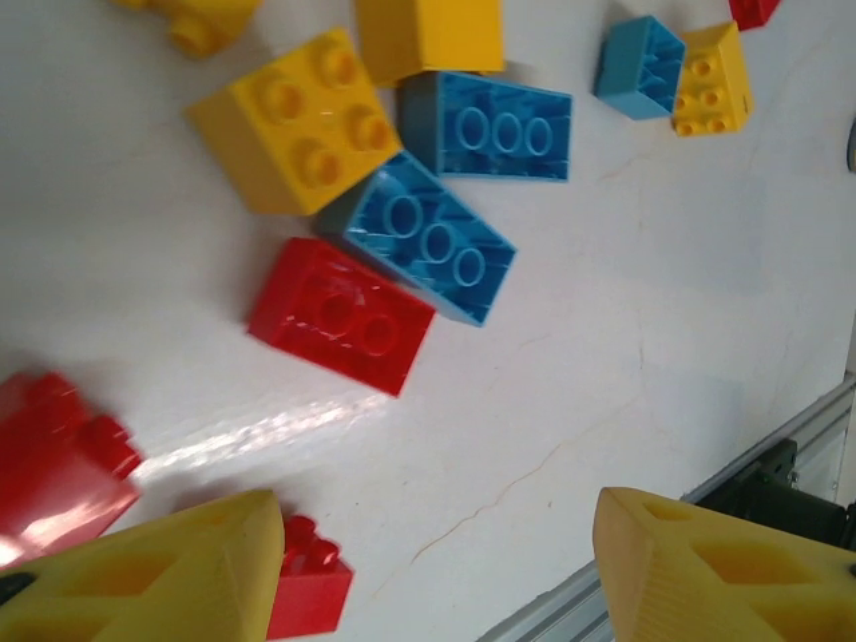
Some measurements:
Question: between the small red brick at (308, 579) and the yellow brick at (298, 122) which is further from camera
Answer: small red brick

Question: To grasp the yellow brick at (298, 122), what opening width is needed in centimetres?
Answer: 3.1

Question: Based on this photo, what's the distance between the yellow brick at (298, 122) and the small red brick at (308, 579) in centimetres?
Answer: 12.2

